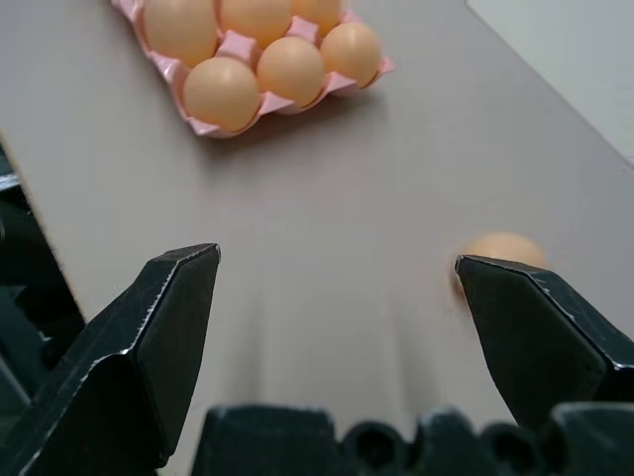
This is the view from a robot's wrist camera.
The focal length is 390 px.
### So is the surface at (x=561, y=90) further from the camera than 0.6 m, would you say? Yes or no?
No

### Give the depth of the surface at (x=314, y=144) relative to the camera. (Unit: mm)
235 mm

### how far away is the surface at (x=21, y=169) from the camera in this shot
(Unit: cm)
19.5 cm

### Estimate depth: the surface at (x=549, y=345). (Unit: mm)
68 mm

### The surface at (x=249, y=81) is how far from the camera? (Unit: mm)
199 mm

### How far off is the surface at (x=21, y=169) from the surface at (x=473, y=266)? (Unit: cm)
21.5 cm

